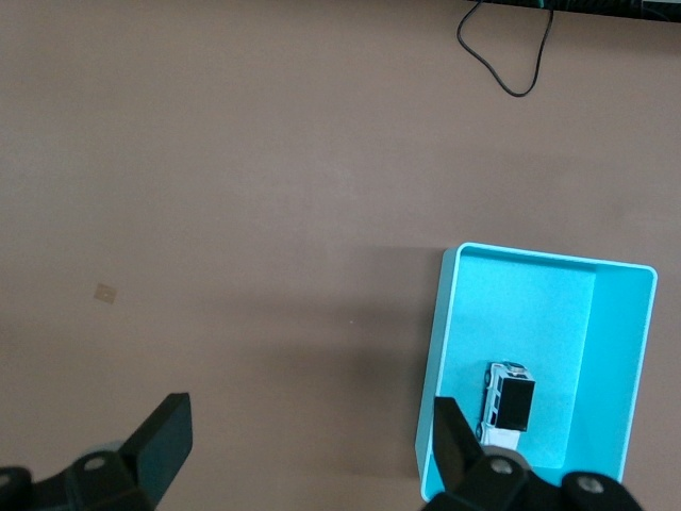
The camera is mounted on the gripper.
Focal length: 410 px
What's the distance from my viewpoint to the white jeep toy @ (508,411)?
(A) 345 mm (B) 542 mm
(B)
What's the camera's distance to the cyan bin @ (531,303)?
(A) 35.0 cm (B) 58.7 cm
(B)
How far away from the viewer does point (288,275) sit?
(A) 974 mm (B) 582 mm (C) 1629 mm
(B)
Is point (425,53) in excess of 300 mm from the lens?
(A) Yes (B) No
(A)
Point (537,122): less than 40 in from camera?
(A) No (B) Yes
(B)
